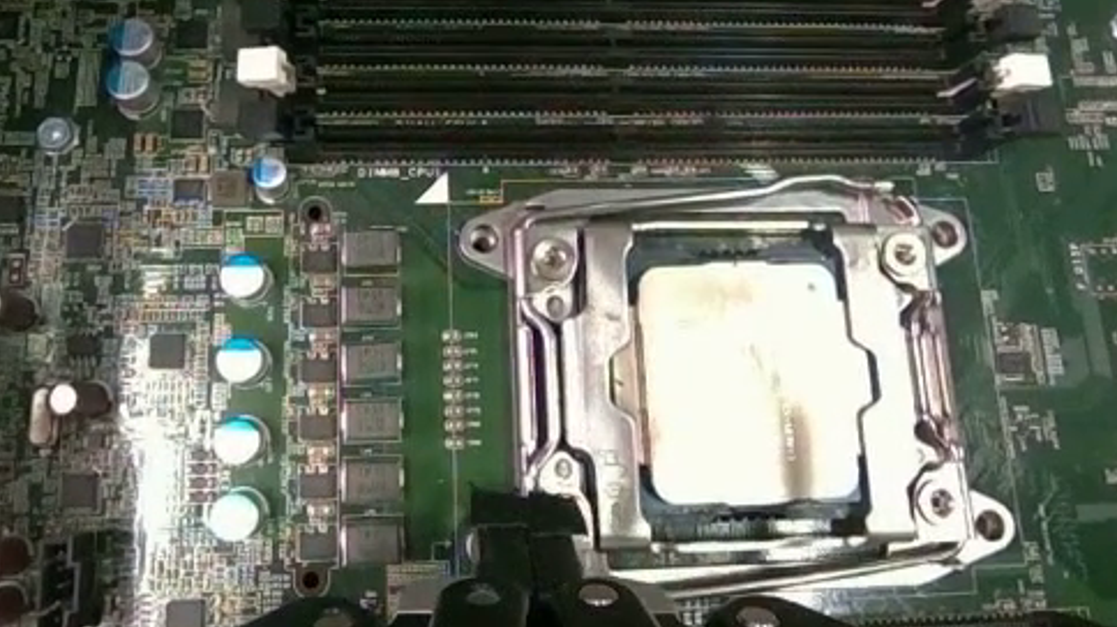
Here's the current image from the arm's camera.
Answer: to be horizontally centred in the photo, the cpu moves left.
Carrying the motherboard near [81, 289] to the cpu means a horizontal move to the right in the frame.
